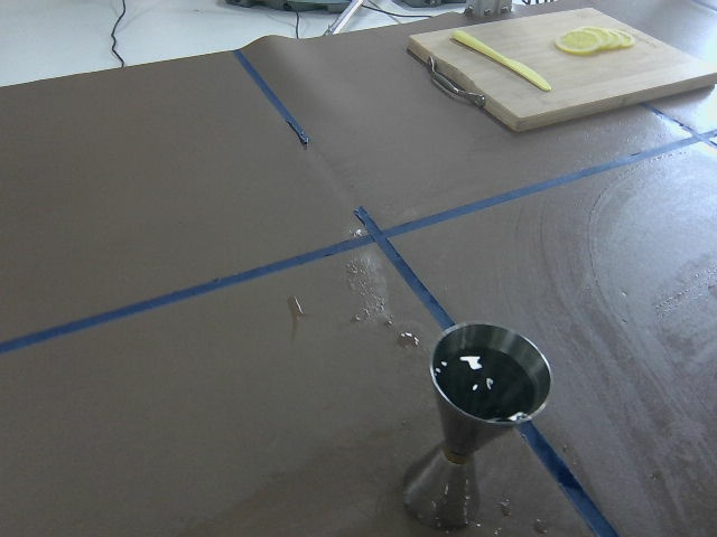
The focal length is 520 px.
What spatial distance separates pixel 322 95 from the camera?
599mm

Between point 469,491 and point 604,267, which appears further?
point 604,267

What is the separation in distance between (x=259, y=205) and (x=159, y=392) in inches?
7.52

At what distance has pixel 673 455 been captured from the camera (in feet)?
0.995

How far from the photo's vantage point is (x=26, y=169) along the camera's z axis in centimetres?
47.8

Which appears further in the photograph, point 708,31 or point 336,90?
point 708,31

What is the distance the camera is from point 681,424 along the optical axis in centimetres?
31.8

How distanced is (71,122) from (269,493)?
45.2 centimetres

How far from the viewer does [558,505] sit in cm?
28.1

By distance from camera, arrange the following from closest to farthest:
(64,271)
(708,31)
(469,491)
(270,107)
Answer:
(469,491) → (64,271) → (270,107) → (708,31)

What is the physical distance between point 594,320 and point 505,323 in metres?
0.065

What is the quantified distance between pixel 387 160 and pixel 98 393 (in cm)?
32.5

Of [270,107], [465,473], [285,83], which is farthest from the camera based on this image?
[285,83]

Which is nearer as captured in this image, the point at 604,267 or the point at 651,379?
the point at 651,379

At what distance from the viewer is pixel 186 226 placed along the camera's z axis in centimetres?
43.1

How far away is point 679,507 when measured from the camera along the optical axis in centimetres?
28.2

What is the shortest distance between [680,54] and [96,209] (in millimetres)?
729

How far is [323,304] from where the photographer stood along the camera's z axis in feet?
1.233

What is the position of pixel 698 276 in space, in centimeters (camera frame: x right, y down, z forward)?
(26.9, 0.4, 41.1)

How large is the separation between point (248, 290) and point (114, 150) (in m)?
0.237

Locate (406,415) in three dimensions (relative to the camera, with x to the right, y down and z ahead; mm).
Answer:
(29, 87, 316)

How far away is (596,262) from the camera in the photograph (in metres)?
0.419

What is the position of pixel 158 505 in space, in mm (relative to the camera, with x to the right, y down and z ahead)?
(-105, 123, 273)
